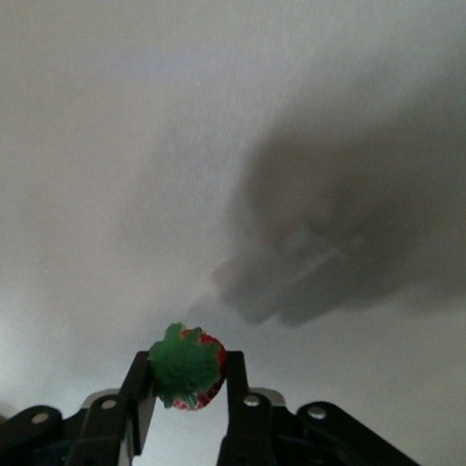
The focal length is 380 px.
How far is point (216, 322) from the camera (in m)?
0.191
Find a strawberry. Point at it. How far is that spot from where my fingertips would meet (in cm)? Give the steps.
Where the fingertips would meet: at (190, 371), depth ≈ 16.4 cm
Strawberry: at (187, 361), depth ≈ 14.0 cm
Ahead = object depth - fingertip depth = 14.0 - 16.4 = -2.4 cm
Right of the fingertips ≈ 0.1 cm
Down from the fingertips ≈ -1.2 cm
Straight-line distance = √(ahead² + right² + down²) = √((-2.4)² + 0.1² + (-1.2)²) = 2.7 cm
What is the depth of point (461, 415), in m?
0.161
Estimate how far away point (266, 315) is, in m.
0.175
